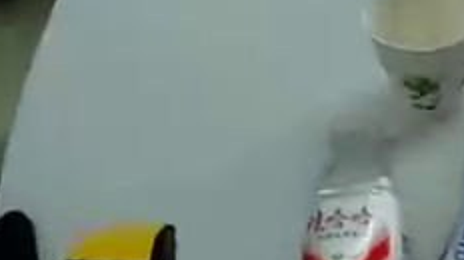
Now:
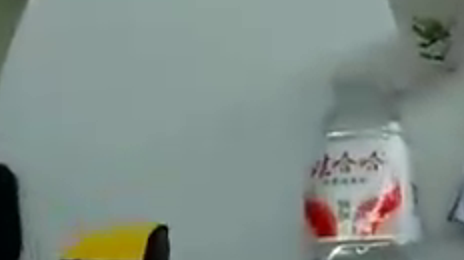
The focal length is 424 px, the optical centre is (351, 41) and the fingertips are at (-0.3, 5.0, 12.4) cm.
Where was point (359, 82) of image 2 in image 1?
[353, 133]
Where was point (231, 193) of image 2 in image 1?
[235, 240]
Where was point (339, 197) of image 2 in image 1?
[332, 250]
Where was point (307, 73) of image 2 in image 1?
[305, 121]
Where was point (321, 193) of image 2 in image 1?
[315, 246]
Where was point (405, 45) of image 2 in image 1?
[397, 96]
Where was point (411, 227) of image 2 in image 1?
out of view
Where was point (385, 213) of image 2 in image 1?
out of view
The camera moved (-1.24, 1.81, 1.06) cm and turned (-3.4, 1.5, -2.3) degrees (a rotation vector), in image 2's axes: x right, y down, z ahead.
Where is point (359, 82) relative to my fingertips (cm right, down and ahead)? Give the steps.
In image 1: (353, 133)
Lens distortion: small
Corrected for the turn = (353, 133) rotated by (3.4, -1.5, 2.3) degrees = (339, 107)
Shift in y = 107 - 82 = 25 px
Pixels from centre = 107 - 41 = 66 px
Depth = (focal length * move down - pixels from centre * move ahead) / shift = (424 * 1.81 - 66 * 1.06) / 25 = (767.44 - 69.96) / 25 = 697.48 / 25 = 27.9 cm
Right of the camera = (x - centre x) * depth / focal length = (359 - 351) * 27.9 / 424 = 0.5 cm
Down from the camera = (y - centre y) * depth / focal length = (82 - 41) * 27.9 / 424 = 2.7 cm
Offset = (right, down, depth) - fingertips = (0.5, 2.7, 27.9) - (-0.3, 5.0, 12.4) = (0.8, -2.3, 15.5) cm
If I closed now, would that point be between the fingertips? no
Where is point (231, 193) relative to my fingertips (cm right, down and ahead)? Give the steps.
In image 1: (235, 240)
Lens distortion: too large to triangulate
Depth by eye: about 23.9 cm
Right of the camera: about -7.4 cm
Down from the camera: about 9.2 cm
Offset = (right, down, depth) - fingertips = (-7.4, 9.2, 23.9) - (-0.3, 5.0, 12.4) = (-7.1, 4.2, 11.5) cm
If I closed now, would that point be between the fingertips? no
